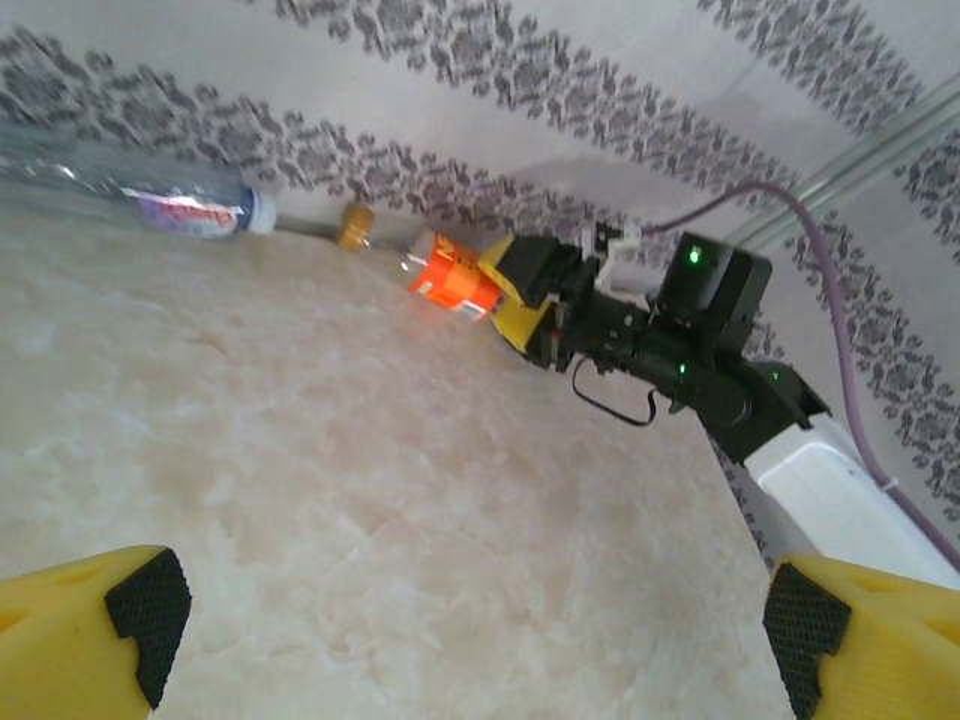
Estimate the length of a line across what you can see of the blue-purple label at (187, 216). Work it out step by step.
Physical size ≈ 2.5 cm
Endpoints: (185, 235), (189, 199)
Apparent size = sqrt((189 - 185)^2 + (235 - 199)^2) = 36 px
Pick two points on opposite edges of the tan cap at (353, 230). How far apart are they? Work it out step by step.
Physical size ≈ 4.2 cm
Endpoints: (347, 249), (362, 204)
Apparent size = sqrt((362 - 347)^2 + (249 - 204)^2) = 47 px
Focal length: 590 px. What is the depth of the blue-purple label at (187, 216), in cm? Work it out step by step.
Distance = focal length * physical size / apparent size = 590 * 2.5 / 36 = 41.0 cm
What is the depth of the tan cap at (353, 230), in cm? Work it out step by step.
Distance = focal length * physical size / apparent size = 590 * 4.2 / 47 = 52.7 cm
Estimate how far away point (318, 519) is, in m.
0.396
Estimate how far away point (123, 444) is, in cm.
34.7
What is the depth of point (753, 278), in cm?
42.4
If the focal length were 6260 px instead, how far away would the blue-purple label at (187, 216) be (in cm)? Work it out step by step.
Distance = focal length * physical size / apparent size = 6260 * 2.5 / 36 = 434.7 cm
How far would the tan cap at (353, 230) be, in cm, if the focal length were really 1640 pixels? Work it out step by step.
Distance = focal length * physical size / apparent size = 1640 * 4.2 / 47 = 146.6 cm
